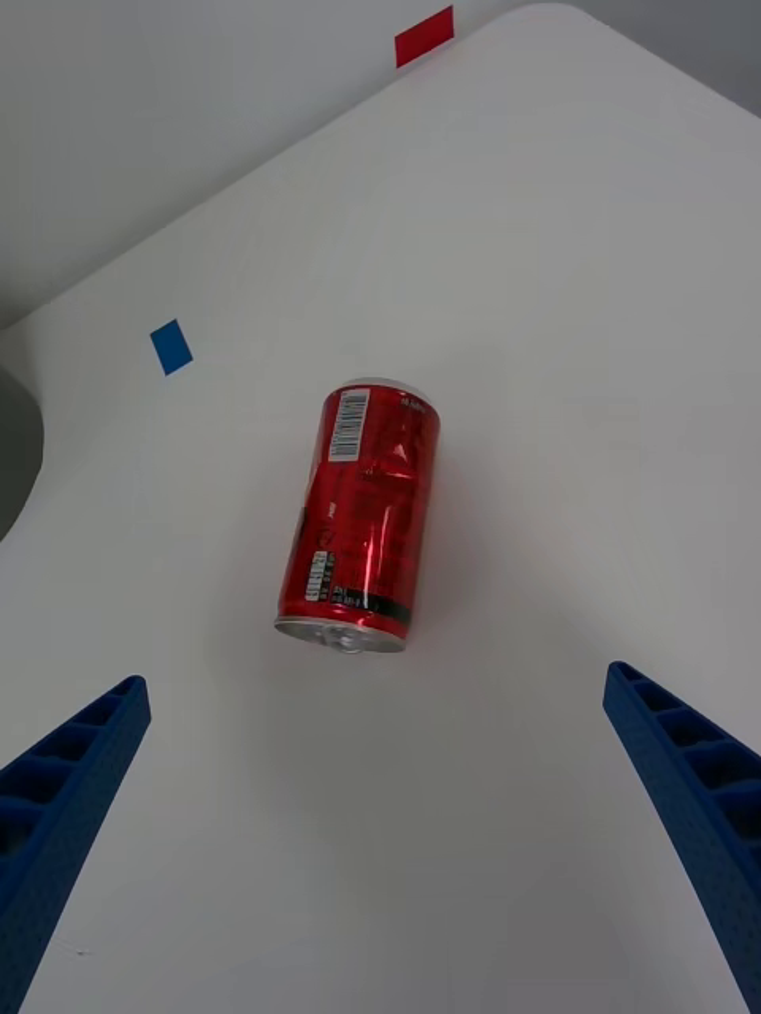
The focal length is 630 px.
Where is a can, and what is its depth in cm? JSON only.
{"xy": [357, 515], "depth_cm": 23.4}
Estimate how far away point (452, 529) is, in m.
0.277
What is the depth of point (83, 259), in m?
0.417
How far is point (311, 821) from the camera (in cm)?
24.5
